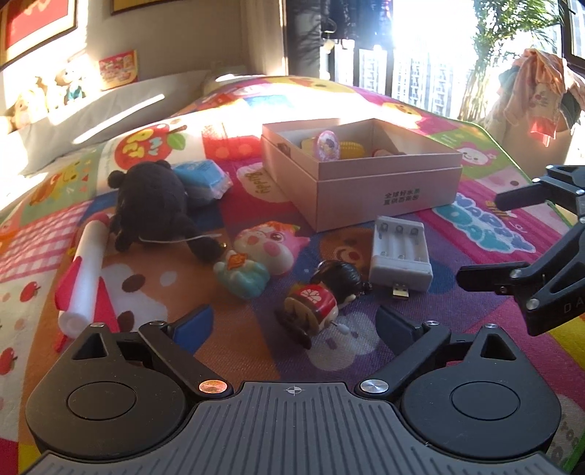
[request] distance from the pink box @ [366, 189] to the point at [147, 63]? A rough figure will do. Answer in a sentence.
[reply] A string stretched from the pink box @ [366, 189] to the point at [147, 63] would measure 1.57 meters.
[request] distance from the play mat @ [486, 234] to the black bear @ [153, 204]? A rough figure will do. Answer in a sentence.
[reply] A string stretched from the play mat @ [486, 234] to the black bear @ [153, 204] would measure 0.33 meters.
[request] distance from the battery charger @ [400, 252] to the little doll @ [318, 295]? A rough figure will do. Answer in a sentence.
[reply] A string stretched from the battery charger @ [400, 252] to the little doll @ [318, 295] would measure 0.09 meters.
